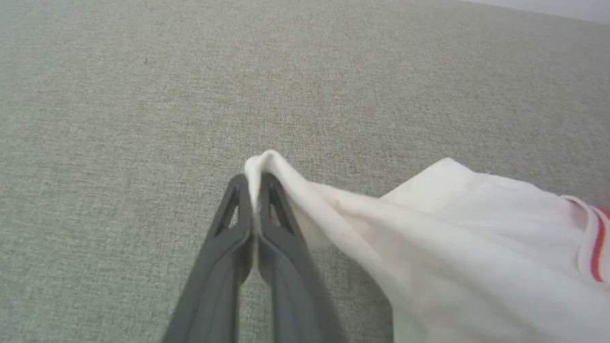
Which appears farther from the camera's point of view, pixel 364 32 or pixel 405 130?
pixel 364 32

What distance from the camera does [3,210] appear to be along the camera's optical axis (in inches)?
5.06

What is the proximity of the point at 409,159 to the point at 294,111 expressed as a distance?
0.065m

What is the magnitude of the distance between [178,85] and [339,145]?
3.95 inches

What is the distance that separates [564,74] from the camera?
239mm

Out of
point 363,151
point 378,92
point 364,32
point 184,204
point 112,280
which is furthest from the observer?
point 364,32

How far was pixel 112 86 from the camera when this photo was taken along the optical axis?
181 millimetres

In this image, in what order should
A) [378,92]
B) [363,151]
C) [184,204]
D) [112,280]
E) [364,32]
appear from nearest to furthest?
[112,280]
[184,204]
[363,151]
[378,92]
[364,32]

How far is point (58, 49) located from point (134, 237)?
0.546 feet

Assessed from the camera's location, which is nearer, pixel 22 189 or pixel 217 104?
pixel 22 189

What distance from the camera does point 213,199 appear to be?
5.78 inches

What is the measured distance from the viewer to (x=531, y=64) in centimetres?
24.4

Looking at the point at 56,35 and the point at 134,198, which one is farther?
the point at 56,35

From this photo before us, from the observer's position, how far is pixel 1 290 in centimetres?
11.2

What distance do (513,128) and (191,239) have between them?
0.182 meters

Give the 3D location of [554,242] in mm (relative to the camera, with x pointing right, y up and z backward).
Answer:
(104, -30, -153)

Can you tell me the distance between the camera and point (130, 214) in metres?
0.137

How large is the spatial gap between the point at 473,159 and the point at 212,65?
0.519 feet

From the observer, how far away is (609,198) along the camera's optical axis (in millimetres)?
174

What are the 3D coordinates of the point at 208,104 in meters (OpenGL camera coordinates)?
(-0.054, 0.037, -0.180)

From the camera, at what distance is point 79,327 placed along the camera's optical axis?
0.110m

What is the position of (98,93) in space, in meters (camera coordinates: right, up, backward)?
(-0.119, 0.045, -0.176)

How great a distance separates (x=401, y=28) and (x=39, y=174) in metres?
0.260
